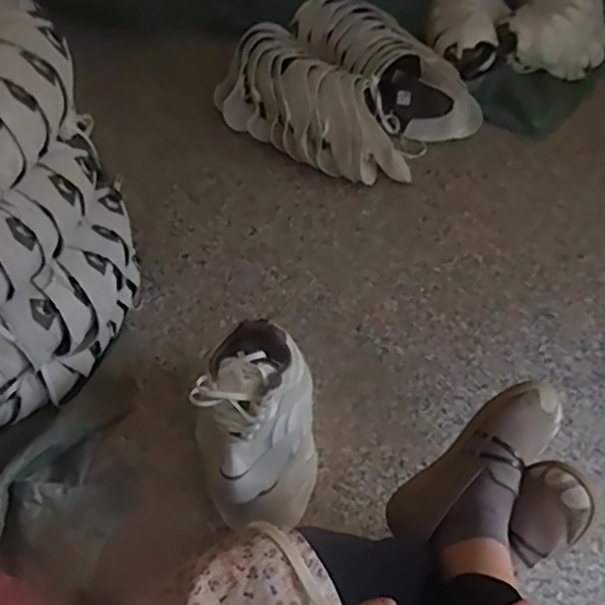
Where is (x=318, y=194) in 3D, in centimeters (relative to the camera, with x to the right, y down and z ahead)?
(3.1, -20.7, 120.8)

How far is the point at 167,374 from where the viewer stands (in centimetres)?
97.8

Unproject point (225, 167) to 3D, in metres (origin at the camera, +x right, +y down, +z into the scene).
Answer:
(-0.155, -0.269, 1.258)

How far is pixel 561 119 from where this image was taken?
135.2cm

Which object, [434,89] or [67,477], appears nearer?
[67,477]

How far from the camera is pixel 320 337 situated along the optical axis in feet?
3.318

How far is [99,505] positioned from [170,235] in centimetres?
49.7

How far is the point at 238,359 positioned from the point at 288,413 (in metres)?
0.095

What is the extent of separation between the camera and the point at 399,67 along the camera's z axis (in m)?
1.284

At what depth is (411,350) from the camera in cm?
99.9

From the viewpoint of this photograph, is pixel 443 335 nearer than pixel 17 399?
No

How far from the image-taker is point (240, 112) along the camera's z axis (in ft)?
4.259

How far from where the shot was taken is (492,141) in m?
1.316

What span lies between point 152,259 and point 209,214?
14.8cm

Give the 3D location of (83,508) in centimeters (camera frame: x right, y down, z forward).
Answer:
(-29.9, 28.2, 84.1)

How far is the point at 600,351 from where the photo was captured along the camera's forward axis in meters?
1.007

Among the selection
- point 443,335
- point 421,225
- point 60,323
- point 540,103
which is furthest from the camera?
point 540,103

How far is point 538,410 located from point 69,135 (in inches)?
27.04

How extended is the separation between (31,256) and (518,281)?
77.9cm

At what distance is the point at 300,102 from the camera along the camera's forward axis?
1214 millimetres

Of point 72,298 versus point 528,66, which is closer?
point 72,298

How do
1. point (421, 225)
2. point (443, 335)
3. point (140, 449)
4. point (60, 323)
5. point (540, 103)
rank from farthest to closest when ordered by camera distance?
1. point (540, 103)
2. point (421, 225)
3. point (443, 335)
4. point (140, 449)
5. point (60, 323)

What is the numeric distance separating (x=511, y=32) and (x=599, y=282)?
2.049ft
